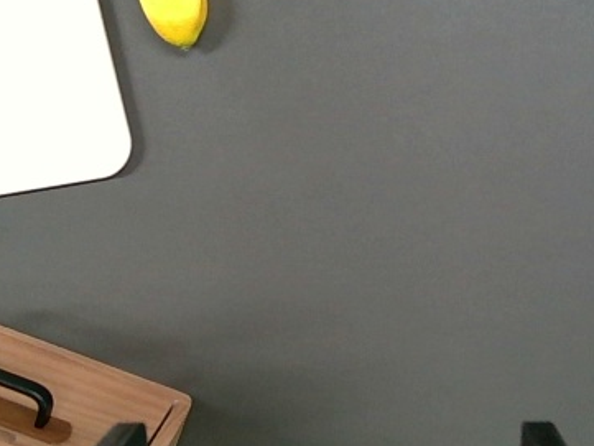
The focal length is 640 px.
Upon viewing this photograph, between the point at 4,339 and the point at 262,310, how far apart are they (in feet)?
0.850

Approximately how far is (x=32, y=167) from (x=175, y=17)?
0.695 feet

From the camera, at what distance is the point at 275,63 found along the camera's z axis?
1.974 feet

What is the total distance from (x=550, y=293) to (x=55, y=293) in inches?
19.85

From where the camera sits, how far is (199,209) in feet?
2.098

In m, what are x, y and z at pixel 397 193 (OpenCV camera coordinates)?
(0.099, -0.029, 0.617)

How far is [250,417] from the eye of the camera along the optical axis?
0.683 meters

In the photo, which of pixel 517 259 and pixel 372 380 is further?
pixel 372 380

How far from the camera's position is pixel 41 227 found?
2.163 feet

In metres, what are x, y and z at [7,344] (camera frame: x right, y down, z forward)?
(-0.284, 0.121, 0.661)

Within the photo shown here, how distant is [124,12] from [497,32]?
1.143 ft

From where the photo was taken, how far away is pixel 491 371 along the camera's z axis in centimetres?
64.6

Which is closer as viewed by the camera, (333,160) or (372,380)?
(333,160)

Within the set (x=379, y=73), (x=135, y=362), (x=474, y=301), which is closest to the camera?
(x=379, y=73)

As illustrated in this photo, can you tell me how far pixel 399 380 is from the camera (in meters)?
0.658

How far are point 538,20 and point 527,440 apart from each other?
1.744 feet

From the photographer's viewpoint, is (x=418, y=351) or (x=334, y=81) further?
(x=418, y=351)

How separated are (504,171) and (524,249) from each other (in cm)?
8.2

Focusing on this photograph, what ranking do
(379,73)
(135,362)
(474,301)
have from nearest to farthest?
(379,73) < (474,301) < (135,362)

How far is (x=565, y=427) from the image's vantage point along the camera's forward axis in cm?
65.2

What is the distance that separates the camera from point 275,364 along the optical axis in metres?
0.668

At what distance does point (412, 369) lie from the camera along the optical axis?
0.654 metres

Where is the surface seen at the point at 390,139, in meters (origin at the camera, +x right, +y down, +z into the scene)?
(0.091, -0.081, 0.606)
